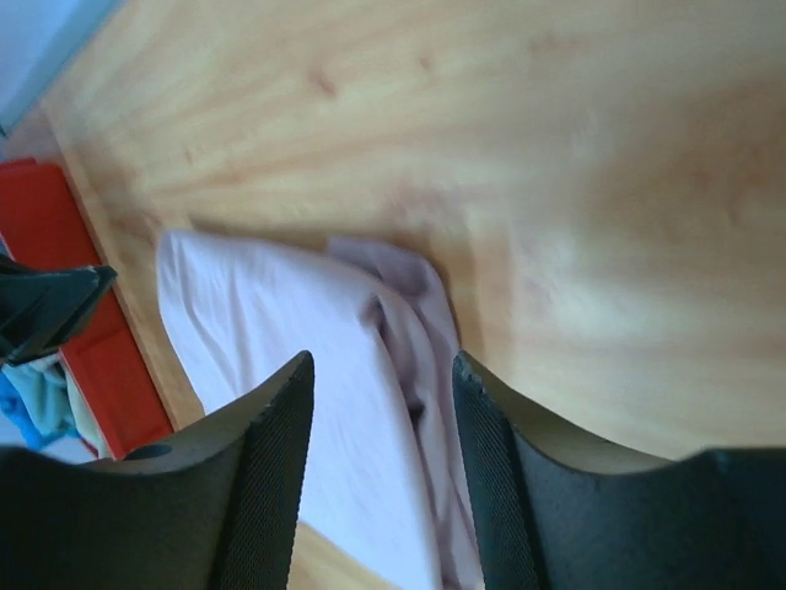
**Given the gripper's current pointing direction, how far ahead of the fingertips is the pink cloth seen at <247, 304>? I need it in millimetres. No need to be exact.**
98

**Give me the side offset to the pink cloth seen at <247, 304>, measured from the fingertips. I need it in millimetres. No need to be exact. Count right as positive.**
-83

